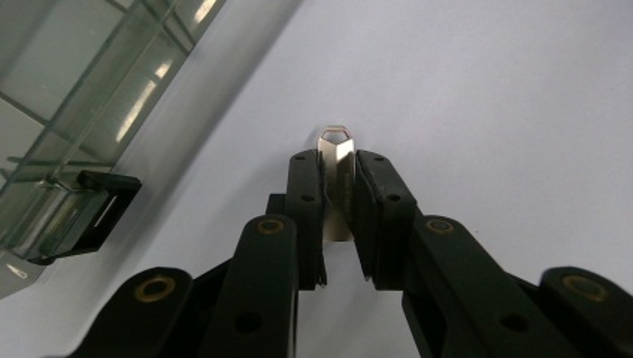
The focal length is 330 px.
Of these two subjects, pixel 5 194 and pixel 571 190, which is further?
pixel 571 190

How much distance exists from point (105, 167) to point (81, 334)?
0.058m

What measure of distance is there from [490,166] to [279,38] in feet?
0.296

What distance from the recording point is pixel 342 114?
0.116 m

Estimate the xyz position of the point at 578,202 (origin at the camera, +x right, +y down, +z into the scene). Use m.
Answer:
(0.101, 0.009, 0.125)

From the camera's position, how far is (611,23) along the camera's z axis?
124mm

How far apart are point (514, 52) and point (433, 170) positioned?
5.4 centimetres

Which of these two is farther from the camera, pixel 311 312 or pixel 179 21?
pixel 311 312

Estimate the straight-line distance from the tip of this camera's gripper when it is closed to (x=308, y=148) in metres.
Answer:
0.019

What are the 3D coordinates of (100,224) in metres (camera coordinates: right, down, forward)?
(-0.066, 0.014, 0.099)

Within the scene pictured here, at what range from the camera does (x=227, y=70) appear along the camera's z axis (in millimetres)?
112

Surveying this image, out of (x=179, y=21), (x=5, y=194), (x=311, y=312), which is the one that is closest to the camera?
(x=5, y=194)

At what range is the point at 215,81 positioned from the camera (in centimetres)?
11.2

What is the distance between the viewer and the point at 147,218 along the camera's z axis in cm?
11.1

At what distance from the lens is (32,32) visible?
10.6 cm

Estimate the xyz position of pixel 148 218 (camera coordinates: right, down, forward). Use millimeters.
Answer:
(-58, 13, 111)

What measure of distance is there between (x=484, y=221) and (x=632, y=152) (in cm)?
6.6

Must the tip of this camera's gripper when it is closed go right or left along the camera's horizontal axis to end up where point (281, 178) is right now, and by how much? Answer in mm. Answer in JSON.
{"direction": "left", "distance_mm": 22}

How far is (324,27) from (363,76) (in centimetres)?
2.2

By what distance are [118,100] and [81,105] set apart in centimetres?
4.0

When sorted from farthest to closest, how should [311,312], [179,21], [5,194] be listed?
[311,312] > [179,21] > [5,194]

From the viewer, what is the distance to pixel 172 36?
9.5cm

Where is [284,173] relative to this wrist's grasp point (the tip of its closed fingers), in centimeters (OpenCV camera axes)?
(-2.1, -0.4, 0.3)

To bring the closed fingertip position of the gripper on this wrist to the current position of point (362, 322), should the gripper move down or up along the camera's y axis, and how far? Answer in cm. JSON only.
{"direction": "down", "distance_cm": 5.1}

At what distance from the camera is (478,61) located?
0.393 feet

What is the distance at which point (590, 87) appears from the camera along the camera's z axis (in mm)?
124
